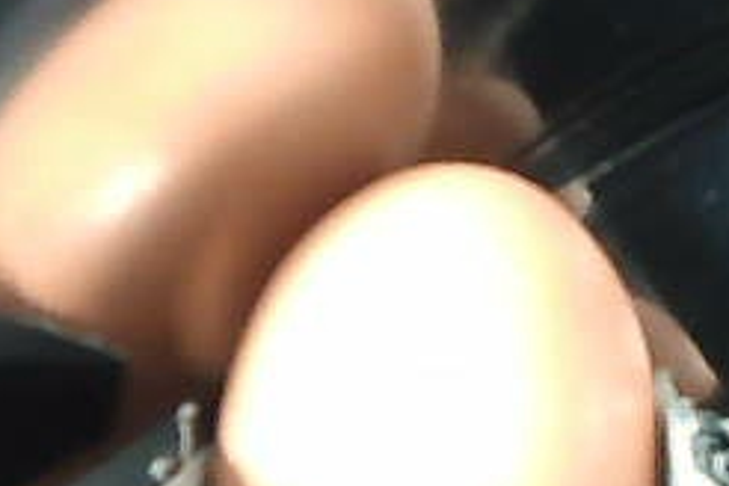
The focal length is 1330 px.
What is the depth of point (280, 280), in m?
0.117
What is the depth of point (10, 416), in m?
0.111
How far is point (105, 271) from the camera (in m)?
0.105
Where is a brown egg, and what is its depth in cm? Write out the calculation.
Pixel: (434, 463)
Edge pixels: (214, 475), (653, 475)
Size in the image = 653 - 214 = 439 px
True size ≈ 3.7 cm
Depth = focal length * true size / size in the image = 1330 * 3.7 / 439 = 11.2 cm
